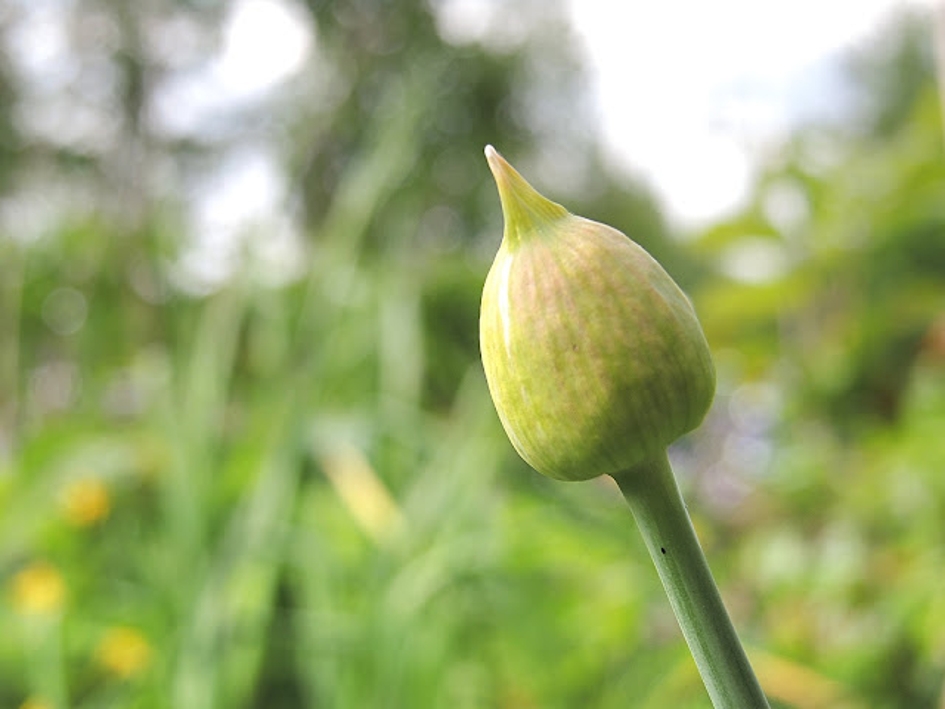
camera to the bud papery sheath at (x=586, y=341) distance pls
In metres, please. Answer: Estimated at 0.157 metres.
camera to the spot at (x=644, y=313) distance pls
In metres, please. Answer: Estimated at 0.159 metres.
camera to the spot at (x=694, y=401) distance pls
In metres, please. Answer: Estimated at 0.162 metres.
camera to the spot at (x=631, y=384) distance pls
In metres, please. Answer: Estimated at 0.158 metres.
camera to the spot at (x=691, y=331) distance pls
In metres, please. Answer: Estimated at 0.162 metres.
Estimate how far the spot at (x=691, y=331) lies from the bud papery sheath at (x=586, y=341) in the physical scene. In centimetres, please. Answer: Around 1.5 centimetres.
